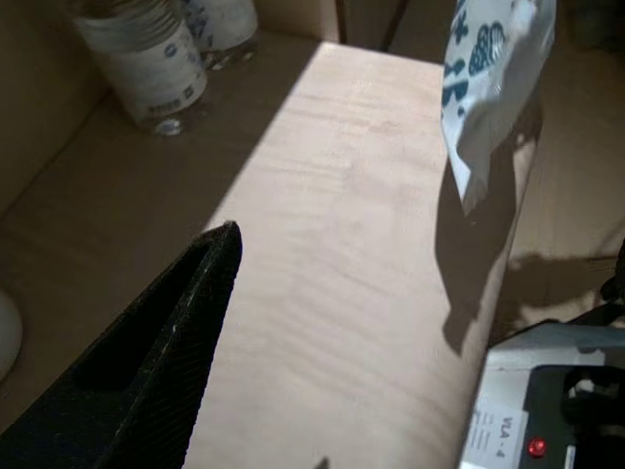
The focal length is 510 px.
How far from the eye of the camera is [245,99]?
0.448 meters

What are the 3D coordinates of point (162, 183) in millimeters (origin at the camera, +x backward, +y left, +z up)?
(-409, 111, 38)

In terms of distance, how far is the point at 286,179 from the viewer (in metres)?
0.393

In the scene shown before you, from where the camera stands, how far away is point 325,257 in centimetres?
35.1

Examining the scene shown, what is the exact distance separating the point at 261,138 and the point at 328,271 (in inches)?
5.32

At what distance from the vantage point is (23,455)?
0.071 metres

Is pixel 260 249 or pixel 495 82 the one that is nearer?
pixel 495 82

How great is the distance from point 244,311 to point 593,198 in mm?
1141

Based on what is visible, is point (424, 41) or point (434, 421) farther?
point (424, 41)

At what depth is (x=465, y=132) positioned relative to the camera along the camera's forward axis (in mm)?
237

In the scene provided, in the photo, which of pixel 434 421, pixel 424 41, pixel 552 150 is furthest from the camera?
pixel 424 41

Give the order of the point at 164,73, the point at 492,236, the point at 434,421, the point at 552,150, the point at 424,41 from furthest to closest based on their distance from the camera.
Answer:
the point at 424,41 → the point at 552,150 → the point at 164,73 → the point at 492,236 → the point at 434,421

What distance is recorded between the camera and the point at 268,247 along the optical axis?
362mm

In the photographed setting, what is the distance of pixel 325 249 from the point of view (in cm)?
35.4

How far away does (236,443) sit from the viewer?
0.958 feet

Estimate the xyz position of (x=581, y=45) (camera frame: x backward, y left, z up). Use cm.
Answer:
(-148.4, -81.8, 57.8)

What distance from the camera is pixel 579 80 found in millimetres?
1408

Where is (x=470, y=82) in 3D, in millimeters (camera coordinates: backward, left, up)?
(-238, -75, 72)

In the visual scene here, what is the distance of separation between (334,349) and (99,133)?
0.898ft

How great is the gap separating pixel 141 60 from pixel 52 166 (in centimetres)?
11.8

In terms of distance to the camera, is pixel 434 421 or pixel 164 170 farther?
pixel 164 170

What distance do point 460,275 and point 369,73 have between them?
0.676 feet

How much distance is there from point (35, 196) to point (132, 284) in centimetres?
12.2
